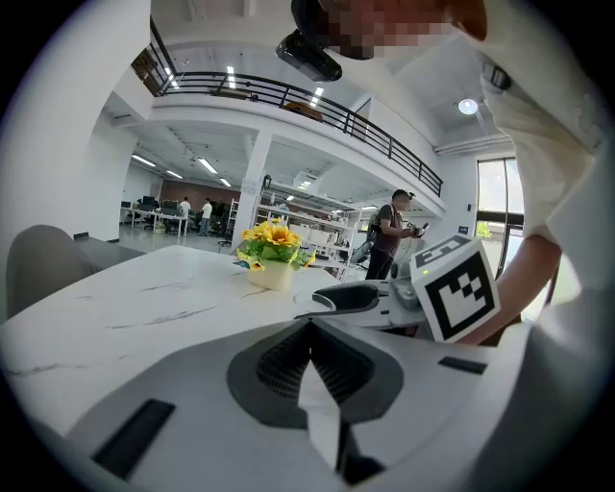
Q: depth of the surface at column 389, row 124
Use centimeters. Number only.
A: 288.7
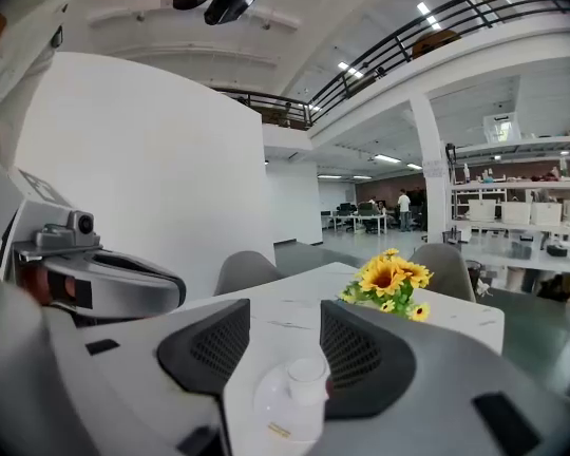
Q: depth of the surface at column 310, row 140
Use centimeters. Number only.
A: 332.1
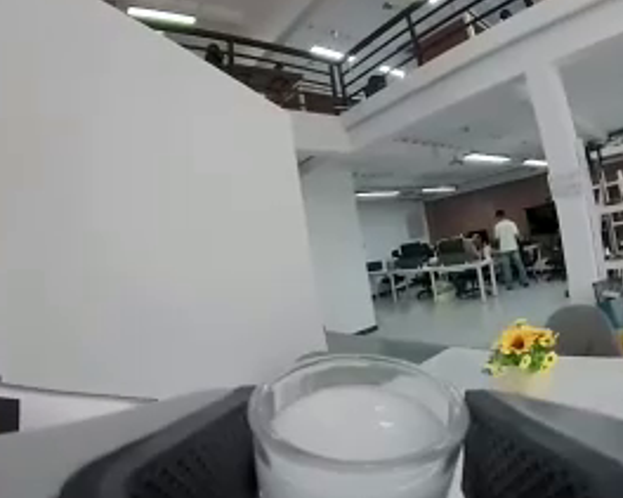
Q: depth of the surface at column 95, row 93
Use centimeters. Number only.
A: 126.3
